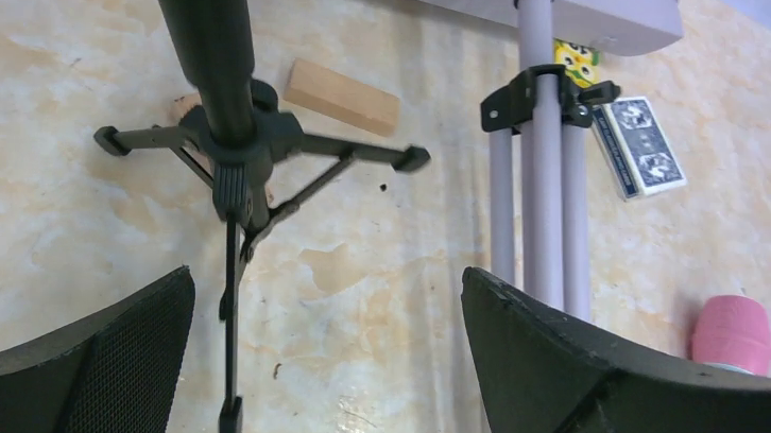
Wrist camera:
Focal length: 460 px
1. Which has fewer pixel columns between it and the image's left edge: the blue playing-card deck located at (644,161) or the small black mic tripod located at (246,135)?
The small black mic tripod
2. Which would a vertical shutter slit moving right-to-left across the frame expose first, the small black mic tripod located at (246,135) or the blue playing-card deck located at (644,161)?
The blue playing-card deck
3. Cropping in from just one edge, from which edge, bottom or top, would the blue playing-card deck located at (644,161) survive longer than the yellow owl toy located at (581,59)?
Top
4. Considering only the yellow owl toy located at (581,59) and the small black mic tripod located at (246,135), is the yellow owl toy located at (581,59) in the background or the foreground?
The background
